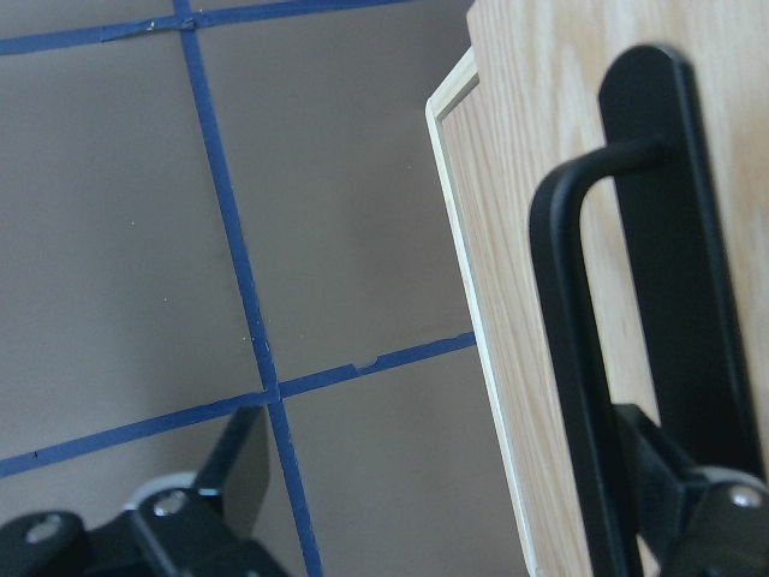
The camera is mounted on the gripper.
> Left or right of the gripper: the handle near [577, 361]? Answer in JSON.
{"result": "right"}
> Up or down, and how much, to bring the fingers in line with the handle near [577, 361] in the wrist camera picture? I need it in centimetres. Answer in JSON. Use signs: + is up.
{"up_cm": 2.7}
